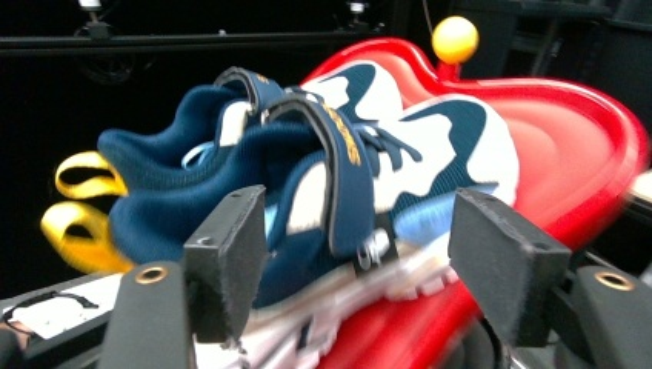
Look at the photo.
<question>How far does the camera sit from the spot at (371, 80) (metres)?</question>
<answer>0.259 metres</answer>
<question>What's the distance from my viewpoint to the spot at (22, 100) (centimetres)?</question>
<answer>90.4 centimetres</answer>
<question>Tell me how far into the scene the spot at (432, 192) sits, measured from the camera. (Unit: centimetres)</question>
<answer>18.3 centimetres</answer>
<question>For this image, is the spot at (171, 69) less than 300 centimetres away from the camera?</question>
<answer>Yes</answer>
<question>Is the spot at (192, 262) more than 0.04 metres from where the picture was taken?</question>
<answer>Yes</answer>
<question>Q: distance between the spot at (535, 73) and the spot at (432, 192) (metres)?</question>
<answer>1.806 metres</answer>
